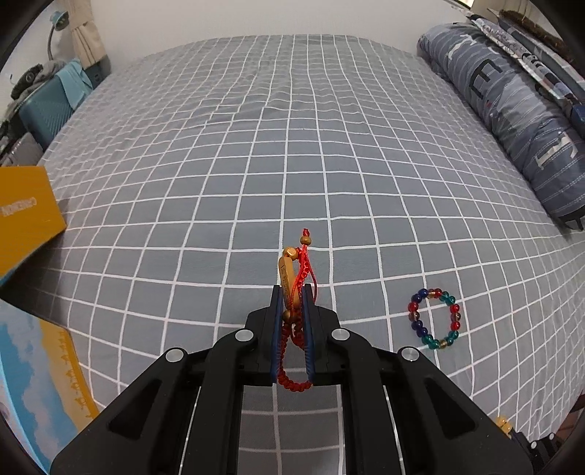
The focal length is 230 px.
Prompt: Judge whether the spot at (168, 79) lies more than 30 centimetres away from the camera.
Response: Yes

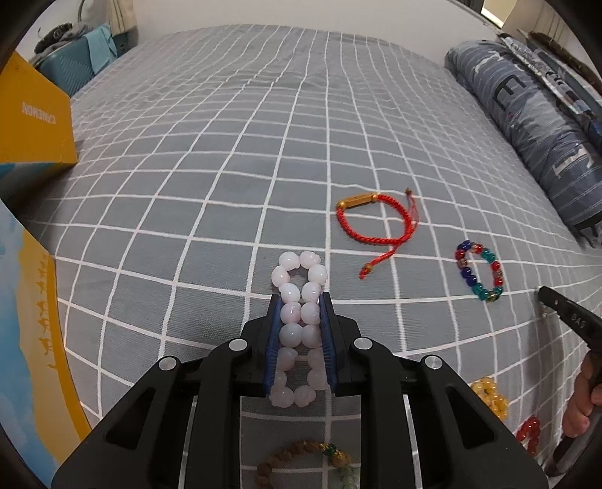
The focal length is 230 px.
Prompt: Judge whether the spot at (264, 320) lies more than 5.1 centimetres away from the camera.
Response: Yes

